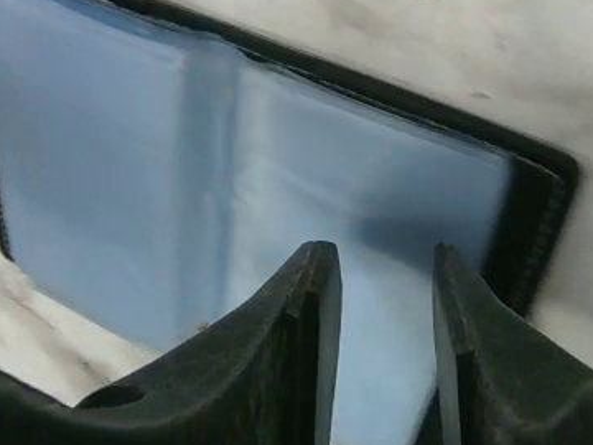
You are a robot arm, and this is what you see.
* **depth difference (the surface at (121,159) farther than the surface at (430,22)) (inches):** 2.0
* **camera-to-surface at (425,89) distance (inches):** 5.5
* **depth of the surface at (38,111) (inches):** 7.5
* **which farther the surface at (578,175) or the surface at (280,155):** surface at (280,155)
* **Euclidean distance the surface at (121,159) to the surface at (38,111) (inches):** 1.1
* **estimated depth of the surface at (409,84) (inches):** 5.6
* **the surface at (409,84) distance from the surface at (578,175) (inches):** 1.5
